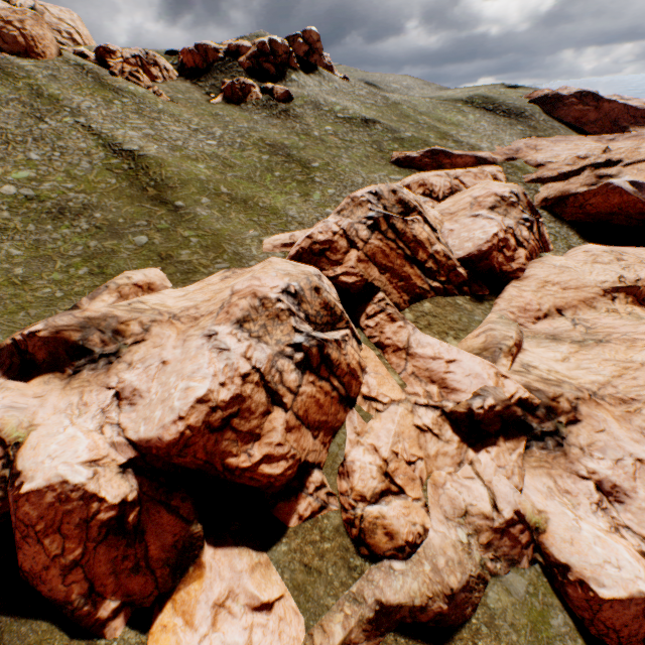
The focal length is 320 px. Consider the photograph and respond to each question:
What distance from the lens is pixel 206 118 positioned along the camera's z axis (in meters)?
51.2

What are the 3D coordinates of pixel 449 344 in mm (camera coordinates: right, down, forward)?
(10494, 1784, 26547)

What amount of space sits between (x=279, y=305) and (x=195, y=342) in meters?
5.33

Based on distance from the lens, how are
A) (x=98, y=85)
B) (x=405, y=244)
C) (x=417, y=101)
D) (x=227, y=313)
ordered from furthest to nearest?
(x=417, y=101)
(x=98, y=85)
(x=405, y=244)
(x=227, y=313)

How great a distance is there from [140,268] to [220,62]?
57.4 meters

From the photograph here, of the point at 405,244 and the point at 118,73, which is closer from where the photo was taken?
the point at 405,244

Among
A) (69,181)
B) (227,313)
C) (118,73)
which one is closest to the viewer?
(227,313)

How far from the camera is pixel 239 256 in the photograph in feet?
100

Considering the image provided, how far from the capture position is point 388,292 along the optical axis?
28.1 metres

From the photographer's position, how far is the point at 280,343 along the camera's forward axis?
18453mm

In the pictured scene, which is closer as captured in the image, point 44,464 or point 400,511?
point 44,464

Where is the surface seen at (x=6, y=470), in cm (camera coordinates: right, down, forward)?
(-1466, 685, 1496)

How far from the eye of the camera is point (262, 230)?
34.2m

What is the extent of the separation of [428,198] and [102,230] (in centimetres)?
3664

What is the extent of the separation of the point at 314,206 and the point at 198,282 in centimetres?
1851

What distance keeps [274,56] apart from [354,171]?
3618 cm

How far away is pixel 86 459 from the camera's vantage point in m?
14.3

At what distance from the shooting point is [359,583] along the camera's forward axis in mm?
15438

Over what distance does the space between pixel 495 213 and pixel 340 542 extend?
34193mm

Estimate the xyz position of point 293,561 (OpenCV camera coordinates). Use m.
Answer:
(-1.41, 11.76, 15.84)

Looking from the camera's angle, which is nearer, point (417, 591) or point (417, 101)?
point (417, 591)

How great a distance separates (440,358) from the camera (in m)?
23.8

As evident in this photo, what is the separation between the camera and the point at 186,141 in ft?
143
